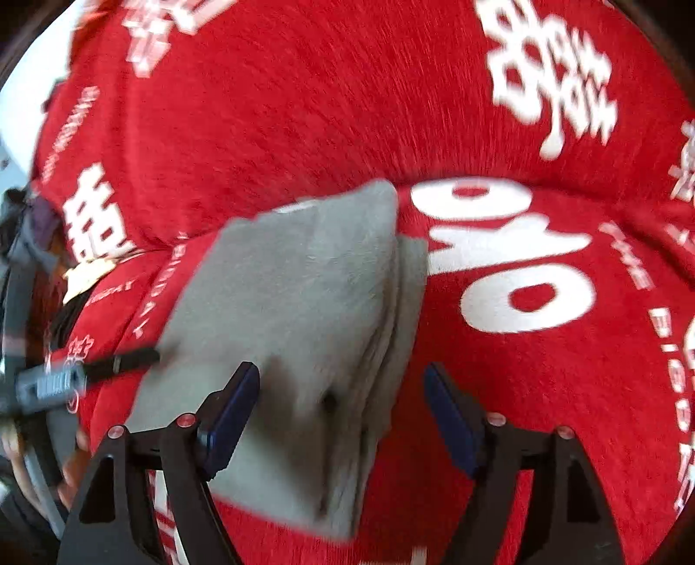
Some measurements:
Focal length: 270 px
[request] Which is more close to camera, the point at (413, 427) or the point at (522, 247)? Answer in a sentence.
[reply] I'd say the point at (413, 427).
[request] For the point at (147, 352) and the point at (500, 171), which is farther from the camera? Answer in a sentence.
[reply] The point at (500, 171) is further.
[request] how far the point at (227, 301) from the point at (522, 247)
Tell me briefly.
[reply] Looks like 25.5cm.
[request] Checking: how far is the point at (396, 285) from my camera right now? Tell me briefly.
[reply] Looks like 18.7cm.
[request] Checking: how far is the point at (458, 196) from my camera right now? Tell me briefly.
[reply] About 23.8cm.
[request] What's the length of the vector from the point at (500, 171) to the point at (413, 427)? Answer in a sentence.
[reply] It comes to 25.7cm.
[request] How far are the point at (396, 285) and the point at (147, 352) from each other? Tell me briefly.
[reply] ~18.9cm
